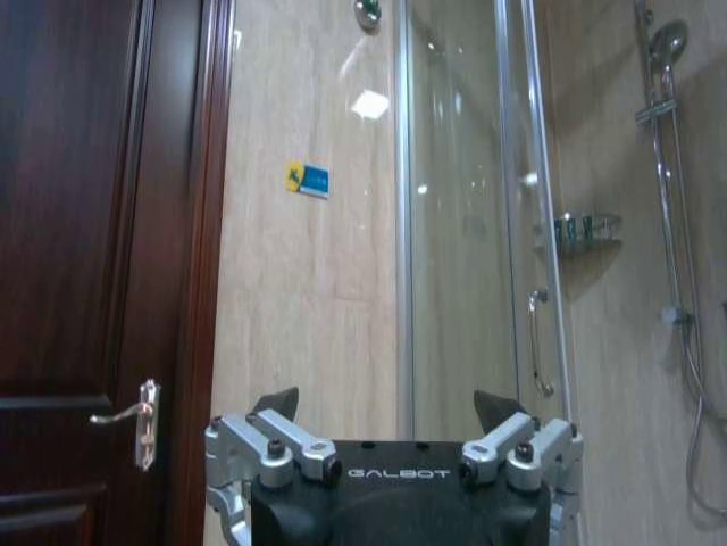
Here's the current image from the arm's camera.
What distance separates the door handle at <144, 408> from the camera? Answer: 0.829 meters.
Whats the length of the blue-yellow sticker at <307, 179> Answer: 0.113 meters.
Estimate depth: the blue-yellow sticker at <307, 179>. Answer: 1.021 meters.
